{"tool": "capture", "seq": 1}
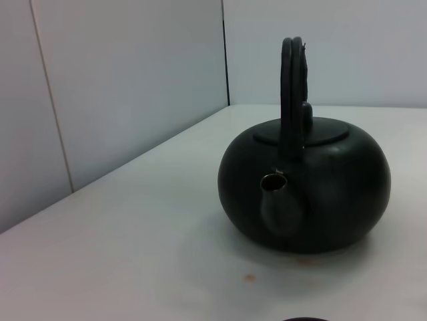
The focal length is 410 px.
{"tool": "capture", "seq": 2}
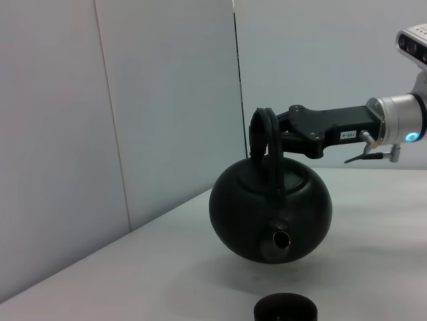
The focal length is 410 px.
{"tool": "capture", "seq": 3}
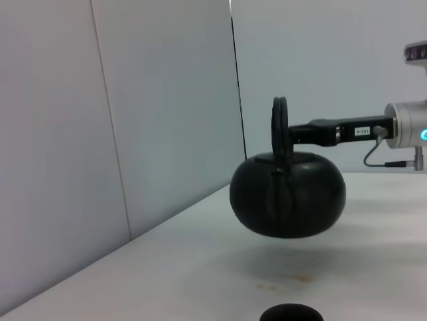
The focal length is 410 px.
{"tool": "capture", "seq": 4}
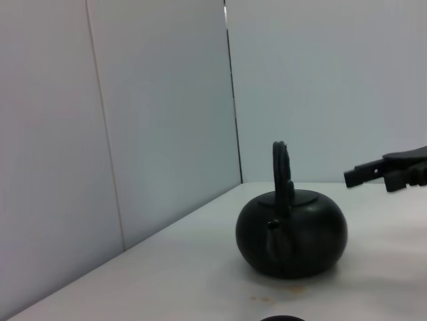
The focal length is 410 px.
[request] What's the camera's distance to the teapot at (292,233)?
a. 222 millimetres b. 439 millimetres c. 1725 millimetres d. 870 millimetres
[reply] b
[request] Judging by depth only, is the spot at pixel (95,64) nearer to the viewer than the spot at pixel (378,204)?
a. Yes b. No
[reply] a
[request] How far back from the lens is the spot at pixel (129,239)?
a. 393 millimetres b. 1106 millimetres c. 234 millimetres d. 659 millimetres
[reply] d
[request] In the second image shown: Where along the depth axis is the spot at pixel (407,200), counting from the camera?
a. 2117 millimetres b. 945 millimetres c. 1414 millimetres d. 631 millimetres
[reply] d
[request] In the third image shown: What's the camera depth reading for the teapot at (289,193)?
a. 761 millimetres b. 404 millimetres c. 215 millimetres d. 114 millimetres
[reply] b
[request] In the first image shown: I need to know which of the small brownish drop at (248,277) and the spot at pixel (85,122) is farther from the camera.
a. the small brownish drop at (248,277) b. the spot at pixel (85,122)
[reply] b
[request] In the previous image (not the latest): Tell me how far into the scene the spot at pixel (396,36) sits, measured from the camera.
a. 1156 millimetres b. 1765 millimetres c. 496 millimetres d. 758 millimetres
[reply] d
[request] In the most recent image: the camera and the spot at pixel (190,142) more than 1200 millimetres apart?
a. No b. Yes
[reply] a
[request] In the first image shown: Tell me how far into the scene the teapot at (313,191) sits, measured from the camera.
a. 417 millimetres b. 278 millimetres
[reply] b
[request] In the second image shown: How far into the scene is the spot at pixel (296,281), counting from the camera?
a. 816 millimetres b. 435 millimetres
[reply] b
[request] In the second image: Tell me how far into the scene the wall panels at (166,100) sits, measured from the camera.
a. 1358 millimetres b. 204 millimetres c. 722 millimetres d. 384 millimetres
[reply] c
